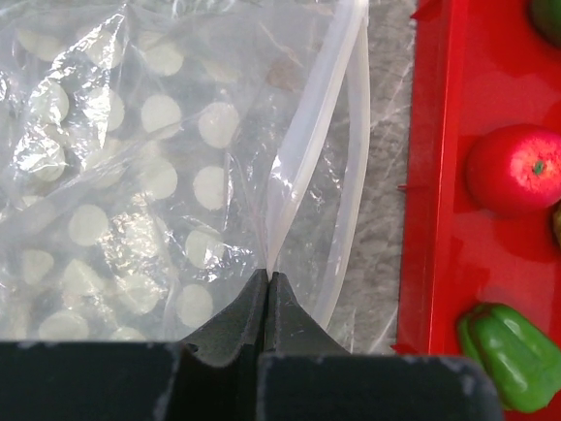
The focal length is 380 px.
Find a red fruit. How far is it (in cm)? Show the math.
Location: (522, 164)
Opposite edges: (520, 124), (520, 214)
Size in pixels = 214 − 124 = 90 px
Real size ≈ 7.2 cm
Depth = focal length × real size ÷ size in pixels = 380 × 7.2 ÷ 90 = 30.4 cm
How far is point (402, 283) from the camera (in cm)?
34.4
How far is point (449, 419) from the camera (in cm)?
3.0
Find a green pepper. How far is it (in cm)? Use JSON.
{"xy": [524, 363], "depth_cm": 31.1}
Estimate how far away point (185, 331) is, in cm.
31.1
